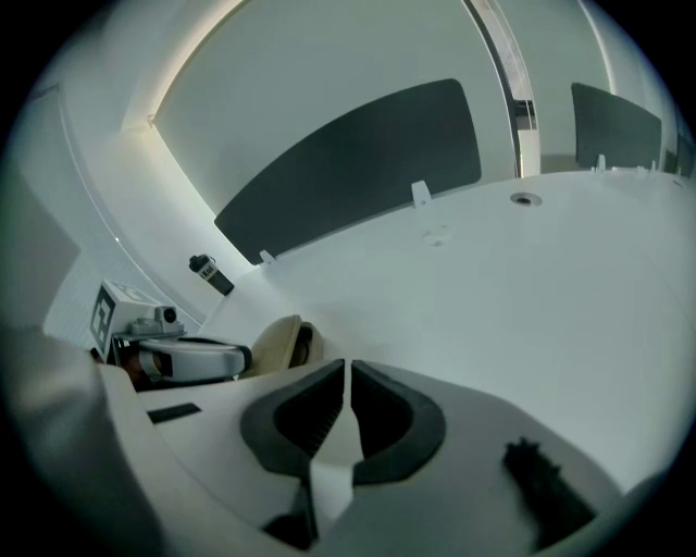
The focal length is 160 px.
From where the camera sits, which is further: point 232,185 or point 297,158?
point 232,185

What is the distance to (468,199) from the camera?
30.0cm

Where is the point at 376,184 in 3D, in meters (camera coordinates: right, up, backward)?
(0.064, 0.224, -0.355)

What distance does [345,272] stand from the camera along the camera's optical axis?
32.0cm

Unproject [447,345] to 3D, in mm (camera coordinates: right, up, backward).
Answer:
(101, -69, -149)

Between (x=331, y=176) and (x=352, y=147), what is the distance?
0.085 m

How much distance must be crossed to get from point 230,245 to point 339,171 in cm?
71.4

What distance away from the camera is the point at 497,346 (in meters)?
0.121

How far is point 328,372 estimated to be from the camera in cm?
9.4

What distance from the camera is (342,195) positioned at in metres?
0.385

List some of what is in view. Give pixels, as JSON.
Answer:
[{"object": "case", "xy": [276, 339]}]

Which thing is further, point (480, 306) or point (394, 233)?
point (394, 233)

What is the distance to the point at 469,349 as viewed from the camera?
0.135 meters

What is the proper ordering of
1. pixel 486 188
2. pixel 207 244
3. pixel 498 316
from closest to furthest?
pixel 498 316 → pixel 486 188 → pixel 207 244

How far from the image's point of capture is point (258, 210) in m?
0.437

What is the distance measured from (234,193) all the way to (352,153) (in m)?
0.580

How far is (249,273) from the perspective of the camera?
64.9 cm

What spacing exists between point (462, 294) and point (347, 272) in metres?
0.202
